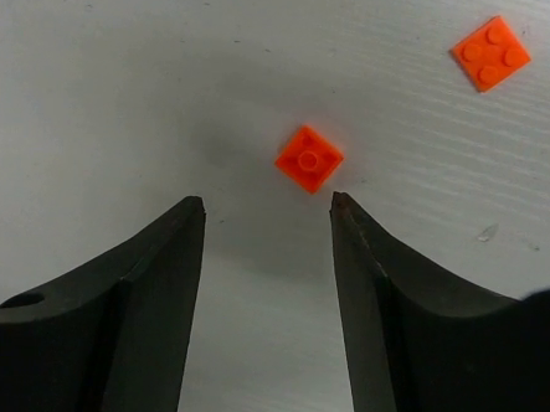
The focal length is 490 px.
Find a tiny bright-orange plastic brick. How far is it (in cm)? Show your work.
Position in the image: (489, 53)
Edge pixels: (466, 72), (516, 37)
Size in pixels = sqrt((516 - 466)^2 + (72 - 37)^2) = 61 px
Physical size ≈ 1.6 cm
Distance from the camera = focal length * physical size / size in pixels = 490 * 1.6 / 61 = 12.9 cm
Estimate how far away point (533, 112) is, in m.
0.144
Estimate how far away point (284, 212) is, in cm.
16.3
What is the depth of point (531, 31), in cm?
13.9
